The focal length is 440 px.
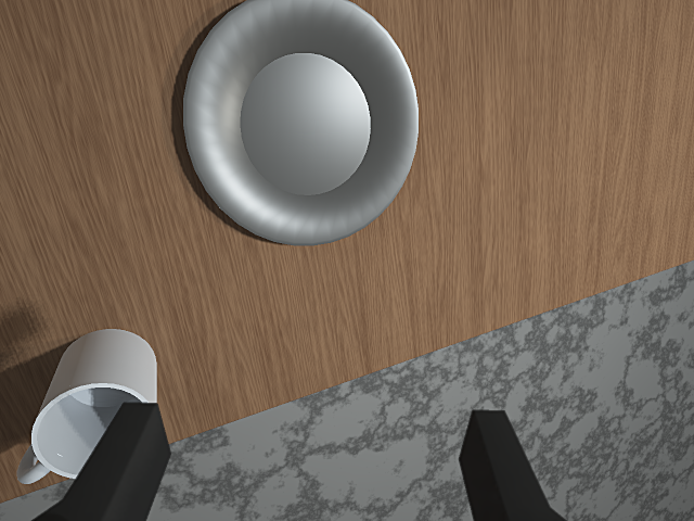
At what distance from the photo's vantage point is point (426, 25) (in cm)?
39.6

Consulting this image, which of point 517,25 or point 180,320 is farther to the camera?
point 517,25

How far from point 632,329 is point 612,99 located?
4.946ft

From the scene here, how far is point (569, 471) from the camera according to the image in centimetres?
180.1

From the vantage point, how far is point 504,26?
427 mm

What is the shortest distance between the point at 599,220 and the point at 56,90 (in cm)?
57.6

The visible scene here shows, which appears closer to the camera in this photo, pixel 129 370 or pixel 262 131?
pixel 129 370

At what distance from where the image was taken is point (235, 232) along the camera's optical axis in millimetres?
382

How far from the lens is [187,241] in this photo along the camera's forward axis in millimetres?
368

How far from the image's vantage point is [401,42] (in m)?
0.39

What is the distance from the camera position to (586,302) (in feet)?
5.09

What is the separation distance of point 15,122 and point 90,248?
3.86 inches

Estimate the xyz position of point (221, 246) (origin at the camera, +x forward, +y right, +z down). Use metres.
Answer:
(0.380, -0.108, -0.012)

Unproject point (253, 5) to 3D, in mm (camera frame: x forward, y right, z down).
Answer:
(326, -69, -188)

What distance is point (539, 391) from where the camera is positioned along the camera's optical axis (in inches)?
62.51

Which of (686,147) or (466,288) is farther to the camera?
(686,147)

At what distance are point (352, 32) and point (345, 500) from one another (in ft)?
4.52
